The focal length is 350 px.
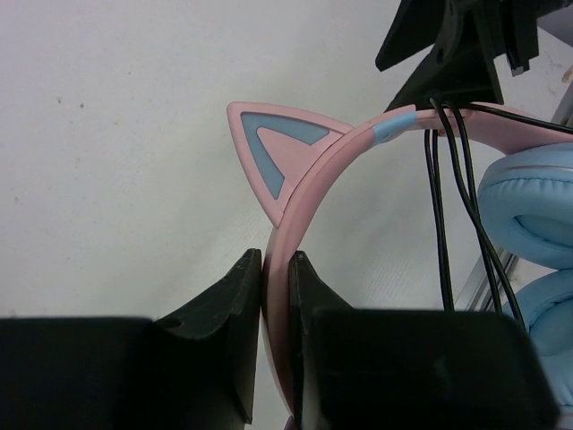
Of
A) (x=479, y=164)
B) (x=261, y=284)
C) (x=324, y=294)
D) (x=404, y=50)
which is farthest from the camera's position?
(x=479, y=164)

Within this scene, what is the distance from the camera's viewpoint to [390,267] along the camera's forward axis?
1.301ft

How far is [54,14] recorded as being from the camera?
0.445 metres

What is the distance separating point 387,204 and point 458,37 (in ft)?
0.817

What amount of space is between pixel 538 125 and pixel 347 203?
0.847 feet

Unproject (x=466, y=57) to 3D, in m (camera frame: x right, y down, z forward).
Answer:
(0.100, -0.092, 0.196)

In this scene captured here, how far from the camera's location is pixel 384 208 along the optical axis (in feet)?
1.368

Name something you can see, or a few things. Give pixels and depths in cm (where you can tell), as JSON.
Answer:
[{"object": "cat ear", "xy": [277, 152], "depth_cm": 13.9}, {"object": "thin black cable", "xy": [440, 206]}]

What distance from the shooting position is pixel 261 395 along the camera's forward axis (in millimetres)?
343

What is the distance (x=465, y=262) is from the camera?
409mm

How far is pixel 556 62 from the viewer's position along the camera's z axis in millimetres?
524

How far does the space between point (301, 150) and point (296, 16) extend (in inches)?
17.15

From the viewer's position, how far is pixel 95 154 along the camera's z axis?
396 millimetres

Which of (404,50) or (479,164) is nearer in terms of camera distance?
(404,50)

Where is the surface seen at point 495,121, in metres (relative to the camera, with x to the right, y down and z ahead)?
(0.099, -0.047, 0.165)

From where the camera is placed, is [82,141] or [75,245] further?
[82,141]

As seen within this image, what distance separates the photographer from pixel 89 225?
373 millimetres

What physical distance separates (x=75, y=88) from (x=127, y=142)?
100 mm
